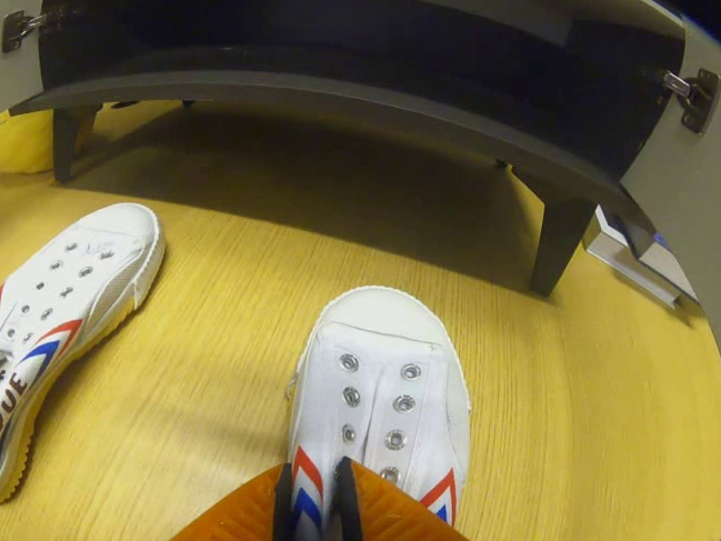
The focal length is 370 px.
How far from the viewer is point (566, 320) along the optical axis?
0.816 ft

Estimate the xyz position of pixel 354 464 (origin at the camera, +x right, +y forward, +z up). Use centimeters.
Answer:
(0.0, 11.5, -8.3)

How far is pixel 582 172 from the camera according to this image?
0.16 m

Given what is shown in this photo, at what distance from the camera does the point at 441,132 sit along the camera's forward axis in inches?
6.44

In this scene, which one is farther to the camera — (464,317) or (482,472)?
(464,317)

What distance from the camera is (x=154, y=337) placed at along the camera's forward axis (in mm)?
163

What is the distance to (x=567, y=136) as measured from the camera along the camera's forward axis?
0.610ft

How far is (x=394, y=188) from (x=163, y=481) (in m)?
0.30

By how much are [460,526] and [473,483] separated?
27 mm

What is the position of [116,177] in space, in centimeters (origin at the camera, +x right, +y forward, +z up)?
(-21.1, 25.0, 10.6)

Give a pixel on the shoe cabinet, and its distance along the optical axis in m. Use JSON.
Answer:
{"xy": [339, 83], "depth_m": 0.172}

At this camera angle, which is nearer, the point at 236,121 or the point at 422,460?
the point at 422,460

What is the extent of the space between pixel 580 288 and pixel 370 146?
0.873 feet

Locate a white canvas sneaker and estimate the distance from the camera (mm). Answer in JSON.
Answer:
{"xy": [381, 383], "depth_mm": 146}

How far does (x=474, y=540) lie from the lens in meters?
0.12

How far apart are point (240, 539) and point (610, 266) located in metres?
0.45

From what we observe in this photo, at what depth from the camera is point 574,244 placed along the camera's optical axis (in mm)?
229

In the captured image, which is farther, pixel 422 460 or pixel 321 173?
pixel 321 173

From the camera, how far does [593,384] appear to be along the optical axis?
0.691 feet

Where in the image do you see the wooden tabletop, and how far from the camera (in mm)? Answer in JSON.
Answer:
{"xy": [583, 418], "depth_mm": 189}
